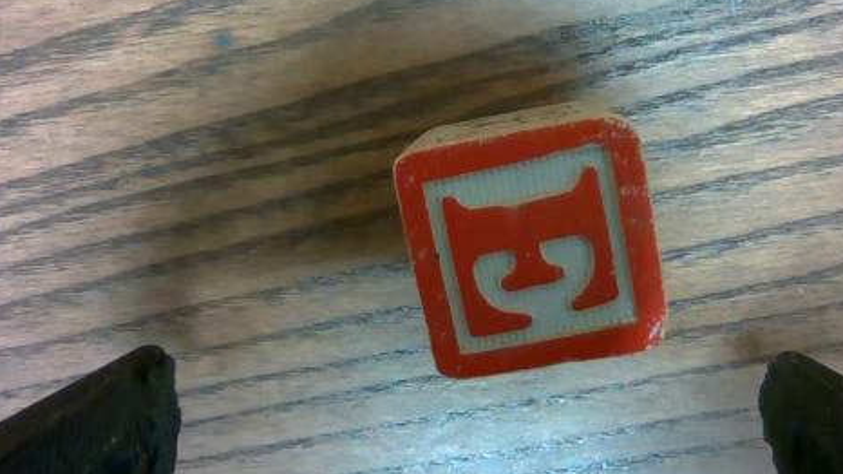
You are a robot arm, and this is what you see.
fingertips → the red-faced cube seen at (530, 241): 0.04m
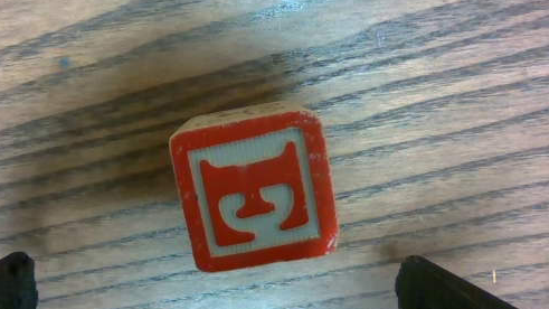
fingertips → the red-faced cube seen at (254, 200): 0.03m
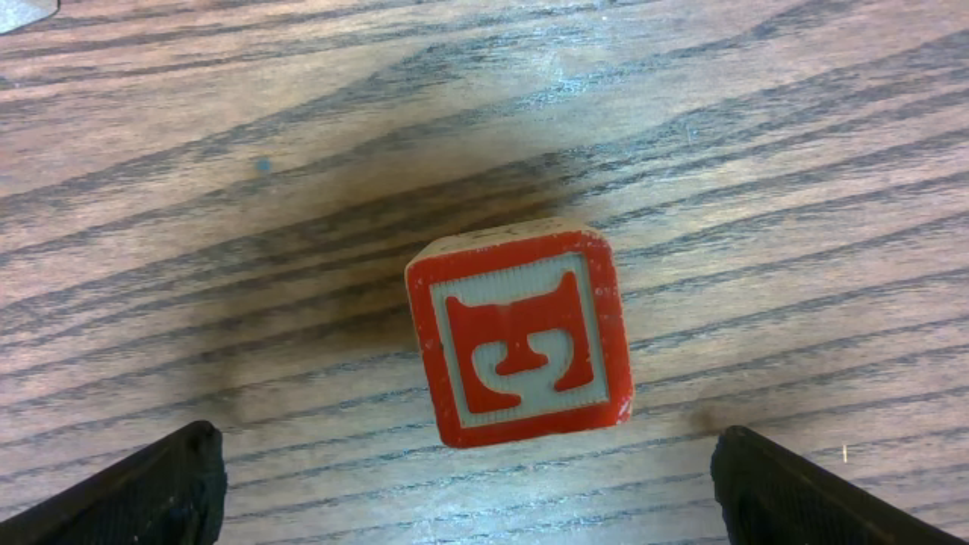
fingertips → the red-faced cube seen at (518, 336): 0.03m
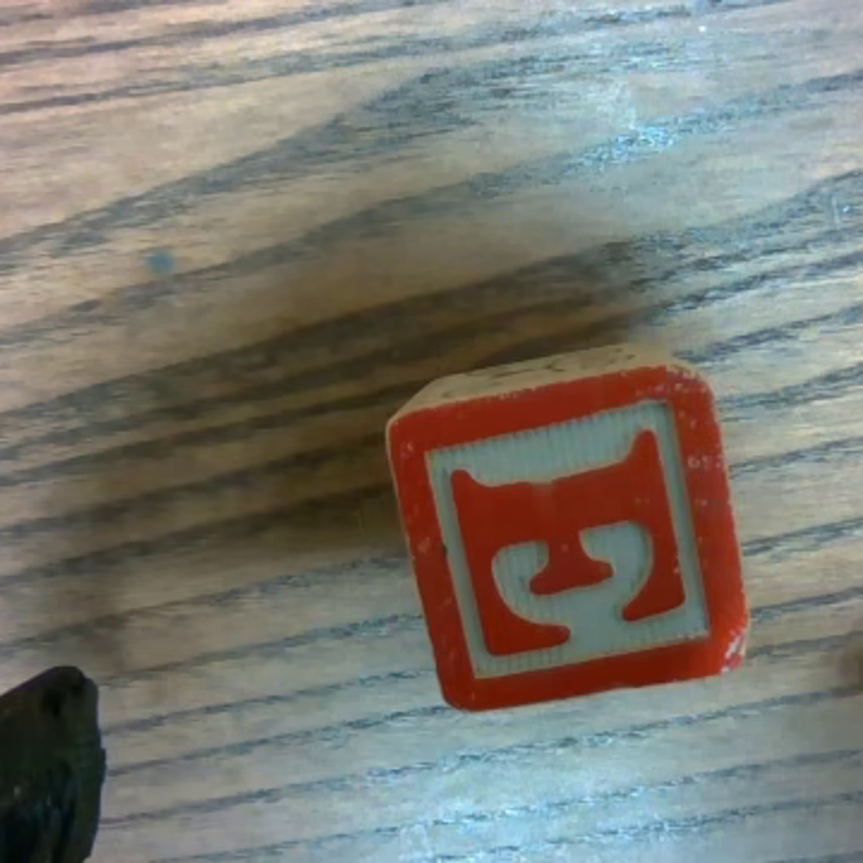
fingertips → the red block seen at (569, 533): 0.04m
